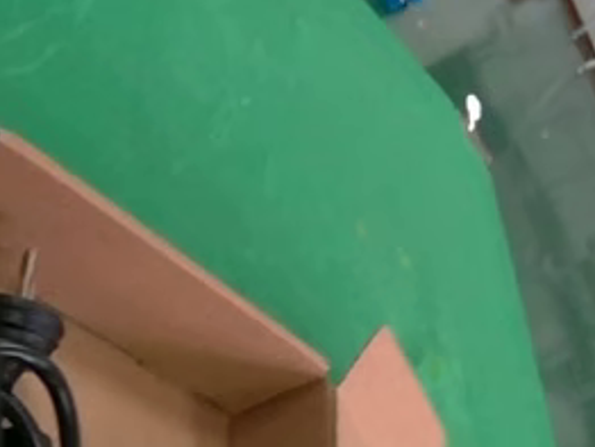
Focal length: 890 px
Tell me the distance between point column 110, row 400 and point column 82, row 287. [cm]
4.8 cm

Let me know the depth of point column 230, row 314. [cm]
34.7 cm

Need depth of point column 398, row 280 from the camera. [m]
0.627 m

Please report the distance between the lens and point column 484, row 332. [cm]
73.0 cm

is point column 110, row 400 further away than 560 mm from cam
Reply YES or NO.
NO

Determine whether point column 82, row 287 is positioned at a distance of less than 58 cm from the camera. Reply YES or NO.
YES

